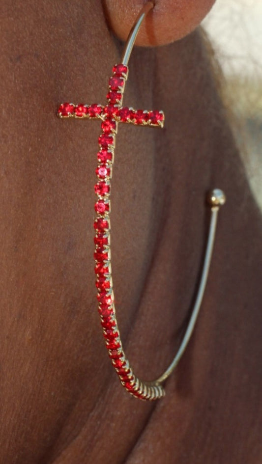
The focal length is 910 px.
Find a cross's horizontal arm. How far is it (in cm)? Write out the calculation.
Pixel: (112, 113)
Edge pixels: (58, 108), (163, 118)
Size in pixels = sqrt((163 - 58)^2 + (118 - 108)^2) = 105 px
Real size: about 1.8 cm
Depth = focal length * real size / size in pixels = 910 * 1.8 / 105 = 15.6 cm
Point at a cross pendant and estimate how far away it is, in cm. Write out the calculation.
Pixel: (104, 211)
Edge pixels: (114, 66), (133, 395)
Size in pixels = sqrt((133 - 114)^2 + (395 - 66)^2) = 330 px
Real size: about 5.6 cm
Depth = focal length * real size / size in pixels = 910 * 5.6 / 330 = 15.4 cm
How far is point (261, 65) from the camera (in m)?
0.200
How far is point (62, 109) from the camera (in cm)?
15.0
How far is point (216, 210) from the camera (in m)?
0.194
